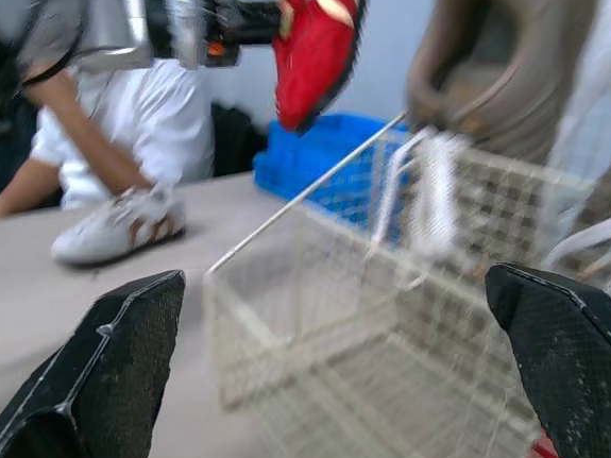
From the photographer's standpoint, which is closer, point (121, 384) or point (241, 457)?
point (121, 384)

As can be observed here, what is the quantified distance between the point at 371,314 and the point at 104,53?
0.291m

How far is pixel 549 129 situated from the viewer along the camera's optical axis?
216mm

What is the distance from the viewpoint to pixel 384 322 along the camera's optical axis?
36.5 cm

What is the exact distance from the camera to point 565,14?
0.200 m

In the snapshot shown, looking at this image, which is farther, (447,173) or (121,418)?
(447,173)

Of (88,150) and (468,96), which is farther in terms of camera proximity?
(88,150)

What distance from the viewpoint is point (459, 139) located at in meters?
0.233

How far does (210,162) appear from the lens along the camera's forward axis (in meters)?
0.872

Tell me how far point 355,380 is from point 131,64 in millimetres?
285

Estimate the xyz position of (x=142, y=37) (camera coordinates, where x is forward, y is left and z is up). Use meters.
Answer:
(0.287, 0.113, 0.133)

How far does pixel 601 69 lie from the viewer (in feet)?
0.718

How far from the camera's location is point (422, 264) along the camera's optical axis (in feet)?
0.654

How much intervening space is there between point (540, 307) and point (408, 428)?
0.756 ft

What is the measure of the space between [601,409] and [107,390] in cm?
7.7

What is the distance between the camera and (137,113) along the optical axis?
2.686 ft

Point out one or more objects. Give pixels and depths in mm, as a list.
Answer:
- white shirt (159,112): 816 mm

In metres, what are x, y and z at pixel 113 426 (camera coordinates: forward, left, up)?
(0.064, 0.030, -0.031)
